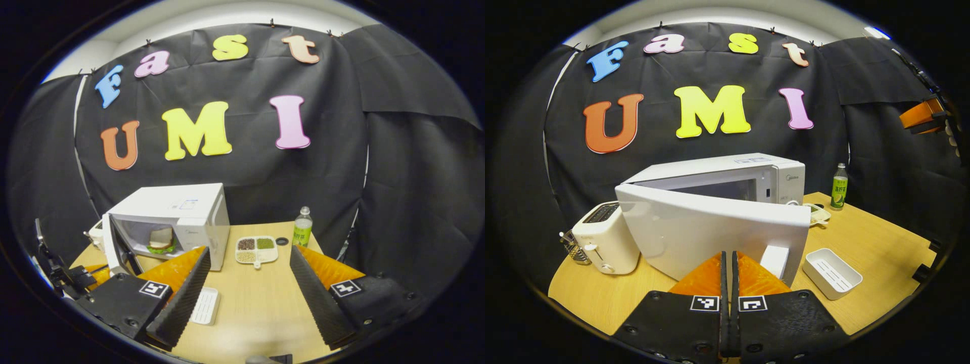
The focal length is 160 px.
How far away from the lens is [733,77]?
2.107ft

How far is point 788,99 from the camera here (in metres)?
0.714

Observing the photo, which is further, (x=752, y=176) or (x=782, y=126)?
(x=782, y=126)

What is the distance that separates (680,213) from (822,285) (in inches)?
11.77

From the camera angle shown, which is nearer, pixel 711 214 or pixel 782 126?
pixel 711 214

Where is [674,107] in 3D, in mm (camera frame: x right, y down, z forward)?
(-234, -367, 607)

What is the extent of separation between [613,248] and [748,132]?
0.709 m

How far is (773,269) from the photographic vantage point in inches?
4.23

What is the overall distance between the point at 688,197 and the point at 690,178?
0.133 meters

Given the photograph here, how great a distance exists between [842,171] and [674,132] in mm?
681

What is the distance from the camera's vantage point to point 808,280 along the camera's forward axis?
247mm

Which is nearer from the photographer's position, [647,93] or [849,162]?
[647,93]

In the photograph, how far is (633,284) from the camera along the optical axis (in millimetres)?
253

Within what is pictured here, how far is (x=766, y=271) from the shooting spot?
0.098 meters

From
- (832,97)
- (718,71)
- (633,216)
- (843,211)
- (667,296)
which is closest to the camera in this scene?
(667,296)

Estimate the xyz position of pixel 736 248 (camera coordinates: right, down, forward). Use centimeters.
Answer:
(0.8, 7.5, 14.8)

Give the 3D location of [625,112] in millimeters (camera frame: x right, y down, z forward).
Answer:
(-448, -344, 539)

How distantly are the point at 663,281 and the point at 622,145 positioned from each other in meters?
0.596

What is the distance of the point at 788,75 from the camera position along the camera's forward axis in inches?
27.50

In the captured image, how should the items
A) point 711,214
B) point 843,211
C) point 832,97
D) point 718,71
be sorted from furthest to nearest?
point 832,97
point 718,71
point 843,211
point 711,214

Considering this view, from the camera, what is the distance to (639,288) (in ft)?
0.788

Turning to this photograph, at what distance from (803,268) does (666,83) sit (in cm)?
89.9

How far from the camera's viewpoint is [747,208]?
142mm
